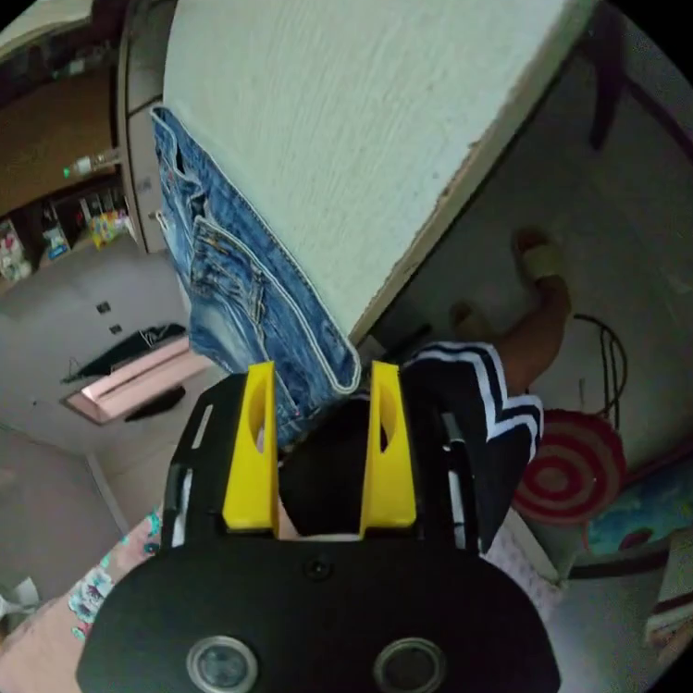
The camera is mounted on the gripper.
**Can the camera see the shorts right now? Write 1 for yes and 0 for no.**
1

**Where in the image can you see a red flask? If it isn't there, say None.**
None

